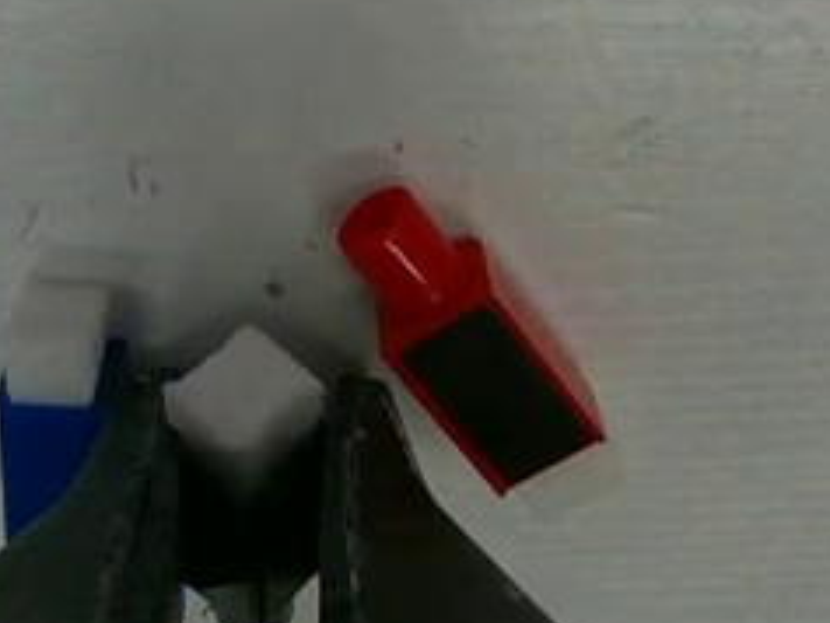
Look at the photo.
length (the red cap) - 0.013 meters
